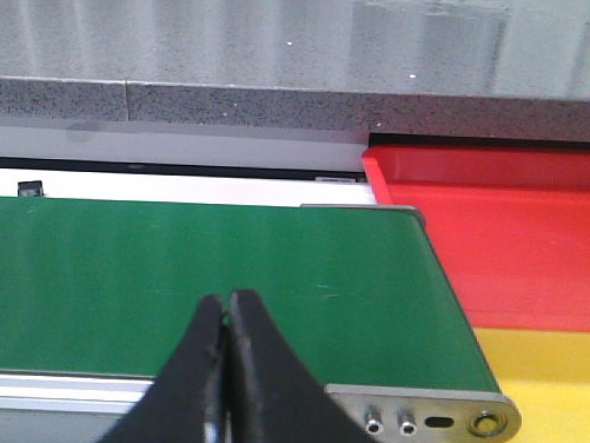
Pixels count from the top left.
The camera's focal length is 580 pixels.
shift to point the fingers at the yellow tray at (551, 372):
Right by 182 millimeters; down by 149 millimeters
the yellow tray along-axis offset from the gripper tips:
176 millimeters
